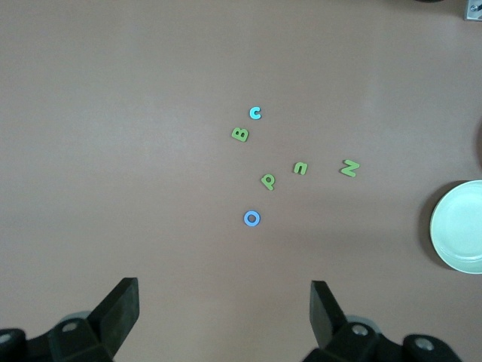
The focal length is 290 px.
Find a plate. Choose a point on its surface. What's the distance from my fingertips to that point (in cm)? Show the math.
Where the fingertips would meet: pixel (225, 294), depth ≈ 16.4 cm
Plate: pixel (456, 222), depth ≈ 61.8 cm
Forward = object depth - fingertip depth = 61.8 - 16.4 = 45.4 cm
Right of the fingertips ≈ 46.5 cm
Down from the fingertips ≈ 2.0 cm
Distance = sqrt(forward^2 + right^2 + down^2) = sqrt(45.4^2 + 46.5^2 + 2.0^2) = 65.0 cm
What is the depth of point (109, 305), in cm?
12.6
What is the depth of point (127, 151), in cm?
61.8
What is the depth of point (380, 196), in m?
0.620
